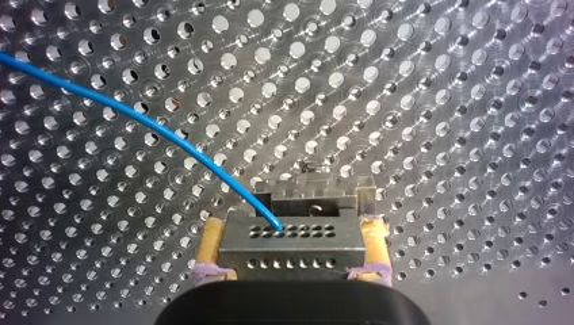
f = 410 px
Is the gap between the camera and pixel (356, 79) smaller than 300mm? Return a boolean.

True

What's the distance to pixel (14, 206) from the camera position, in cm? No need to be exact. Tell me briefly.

Pixel (14, 206) has a depth from the camera of 30cm.

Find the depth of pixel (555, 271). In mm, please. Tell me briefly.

Measured from the camera, pixel (555, 271) is 321mm away.

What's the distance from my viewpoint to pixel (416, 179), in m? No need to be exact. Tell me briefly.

Pixel (416, 179) sits 0.29m from the camera.

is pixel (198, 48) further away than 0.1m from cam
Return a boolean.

True

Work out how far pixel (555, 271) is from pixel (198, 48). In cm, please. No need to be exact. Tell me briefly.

The distance separating pixel (555, 271) and pixel (198, 48) is roughly 31cm.

